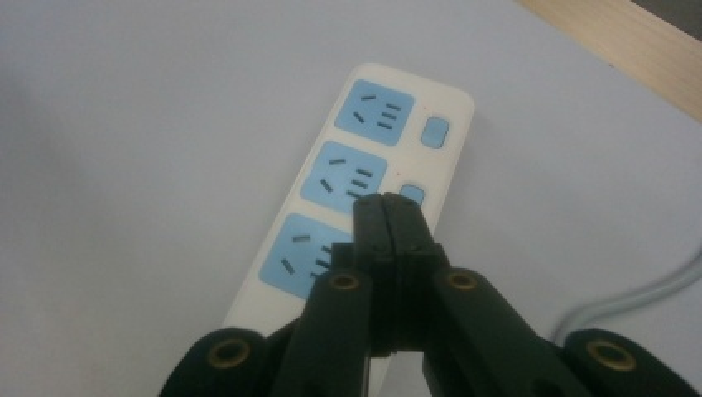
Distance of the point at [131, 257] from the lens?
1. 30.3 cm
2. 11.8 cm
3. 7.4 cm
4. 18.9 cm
4
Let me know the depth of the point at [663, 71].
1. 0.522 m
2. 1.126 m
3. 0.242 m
3
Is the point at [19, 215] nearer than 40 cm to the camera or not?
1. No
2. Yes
2
